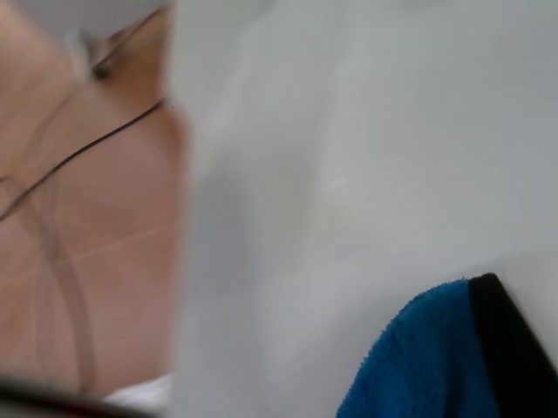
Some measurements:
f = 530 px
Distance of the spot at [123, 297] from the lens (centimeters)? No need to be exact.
29 cm
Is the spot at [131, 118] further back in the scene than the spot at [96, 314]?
yes
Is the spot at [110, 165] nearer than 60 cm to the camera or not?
yes
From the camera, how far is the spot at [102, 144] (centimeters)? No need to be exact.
35 cm
